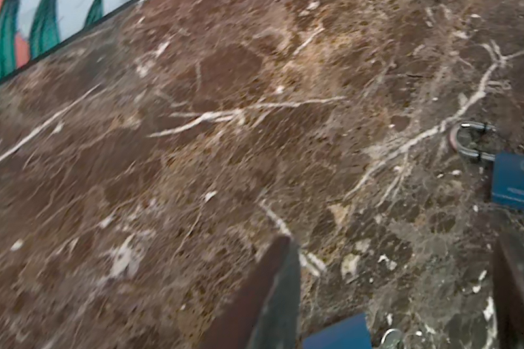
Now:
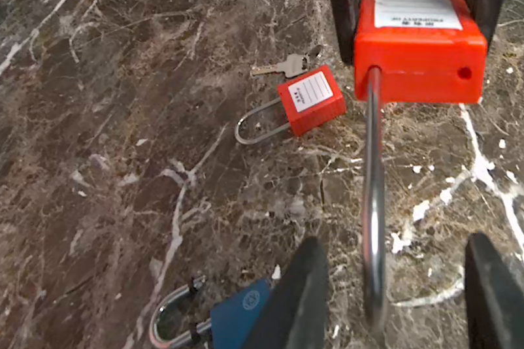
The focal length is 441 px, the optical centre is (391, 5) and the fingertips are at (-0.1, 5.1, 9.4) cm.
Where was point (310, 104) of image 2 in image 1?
out of view
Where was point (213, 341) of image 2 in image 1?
[491, 171]
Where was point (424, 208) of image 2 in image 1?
out of view
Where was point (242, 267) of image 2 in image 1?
[520, 142]
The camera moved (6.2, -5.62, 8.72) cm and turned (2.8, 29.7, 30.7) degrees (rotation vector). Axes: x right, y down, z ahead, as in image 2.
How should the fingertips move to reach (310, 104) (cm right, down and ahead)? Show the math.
In image 1: out of view, so can't triangulate
Estimated depth ≈ 34.8 cm
Right of the camera ≈ -6.4 cm
Down from the camera ≈ 7.4 cm
Offset = (right, down, depth) - fingertips = (-6.4, 7.4, 34.8) - (-0.1, 5.1, 9.4) = (-6.3, 2.3, 25.4) cm
Would the fingertips close on that exact spot? no
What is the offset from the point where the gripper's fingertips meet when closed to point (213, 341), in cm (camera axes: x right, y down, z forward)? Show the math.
In image 1: (491, 171)
Lens distortion: small
Without the rotation = (491, 171) rotated by (-2.8, -29.7, -30.7) degrees = (346, 176)
Parallax in y = 176 - 341 = -165 px
Pixels from centre = 176 - 5 = 171 px
Depth = (focal length · move down - pixels from centre · move ahead) / parallax = (441 · (-5.62) - 171 · 8.72) / (-165) = (-2478.42 - 1491.12) / (-165) = -3969.54 / (-165) = 24.1 cm
Right of the camera ≈ -9.7 cm
Down from the camera ≈ 17.2 cm
Offset = (right, down, depth) - fingertips = (-9.7, 17.2, 24.1) - (-0.1, 5.1, 9.4) = (-9.6, 12.1, 14.7) cm
Would the fingertips close on that exact spot? no
